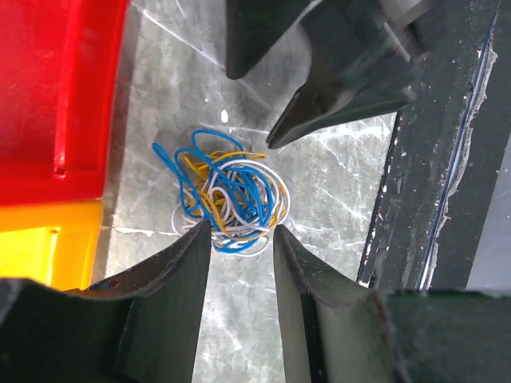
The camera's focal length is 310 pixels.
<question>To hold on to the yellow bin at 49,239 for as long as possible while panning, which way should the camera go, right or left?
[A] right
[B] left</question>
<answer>[B]</answer>
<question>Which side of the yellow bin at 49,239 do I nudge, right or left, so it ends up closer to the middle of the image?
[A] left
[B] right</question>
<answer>[A]</answer>
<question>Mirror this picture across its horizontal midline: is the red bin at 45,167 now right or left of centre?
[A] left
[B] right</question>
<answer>[A]</answer>
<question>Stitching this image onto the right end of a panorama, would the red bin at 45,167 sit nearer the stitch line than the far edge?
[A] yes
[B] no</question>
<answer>[A]</answer>
